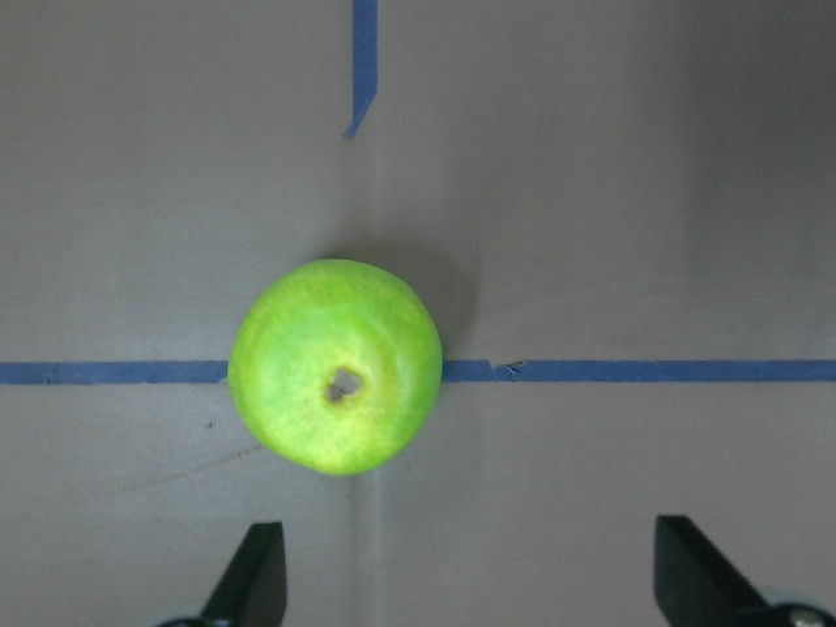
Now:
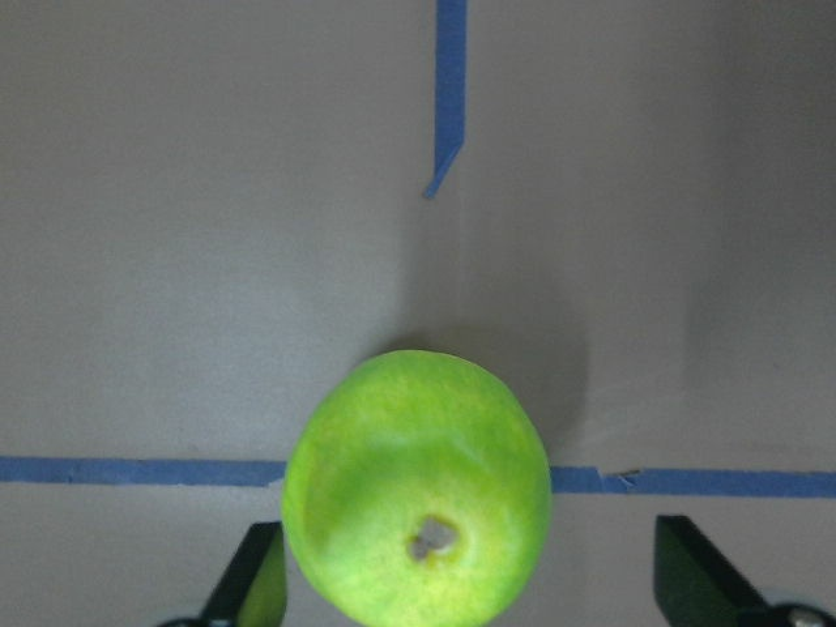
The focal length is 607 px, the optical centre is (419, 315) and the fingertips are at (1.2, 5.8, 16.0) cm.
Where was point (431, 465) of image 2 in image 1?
[342, 328]
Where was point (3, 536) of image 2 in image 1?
out of view
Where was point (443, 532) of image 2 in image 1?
[351, 380]
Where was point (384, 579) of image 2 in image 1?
[307, 417]
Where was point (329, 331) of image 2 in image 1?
[269, 249]
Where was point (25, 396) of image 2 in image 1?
[7, 309]
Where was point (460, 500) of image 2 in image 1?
[363, 354]
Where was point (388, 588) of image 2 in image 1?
[310, 424]
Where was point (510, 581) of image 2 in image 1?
[403, 418]
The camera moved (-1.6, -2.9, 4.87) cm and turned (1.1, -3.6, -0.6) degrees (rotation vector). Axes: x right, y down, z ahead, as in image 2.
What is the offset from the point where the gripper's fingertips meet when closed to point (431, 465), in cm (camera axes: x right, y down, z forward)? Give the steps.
Same point in image 1: (342, 328)
Lens distortion: small
Corrected for the turn = (342, 328) rotated by (-1.1, 3.6, 0.6) degrees = (380, 339)
Disparity in y = 339 - 465 = -126 px
Pixels from centre = 339 - 315 = 24 px
Depth = (focal length × move down - pixels from centre × move ahead) / disparity = (607 × (-2.9) - 24 × 4.87) / (-126) = (-1760.3 - 116.88) / (-126) = -1877.18 / (-126) = 14.9 cm
Right of the camera = (x - centre x) × depth / focal length = (431 - 419) × 14.9 / 607 = 0.3 cm
Down from the camera = (y - centre y) × depth / focal length = (465 - 315) × 14.9 / 607 = 3.7 cm
From the fingertips = (right, down, depth) - fingertips = (0.3, 3.7, 14.9) - (1.2, 5.8, 16.0) = (-0.9, -2.1, -1.1) cm
Between the fingers? no
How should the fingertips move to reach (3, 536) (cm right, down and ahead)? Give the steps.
Same point in image 1: out of view, so can't triangulate
Depth by eye ≈ 23.0 cm
Right of the camera = (x - centre x) × depth / focal length = (3 - 419) × 23.0 / 607 = -15.8 cm
Down from the camera = (y - centre y) × depth / focal length = (536 - 315) × 23.0 / 607 = 8.4 cm
From the fingertips = (right, down, depth) - fingertips = (-15.8, 8.4, 23.0) - (1.2, 5.8, 16.0) = (-17.0, 2.6, 7.0) cm
Between the fingers? no
